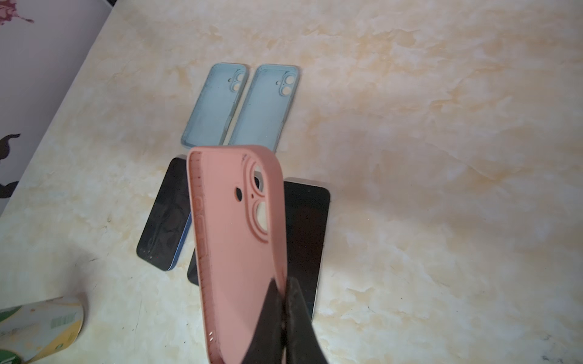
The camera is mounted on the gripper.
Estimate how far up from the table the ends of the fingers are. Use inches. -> 6.2
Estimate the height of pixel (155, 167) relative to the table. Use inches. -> 0.0
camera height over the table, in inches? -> 10.2
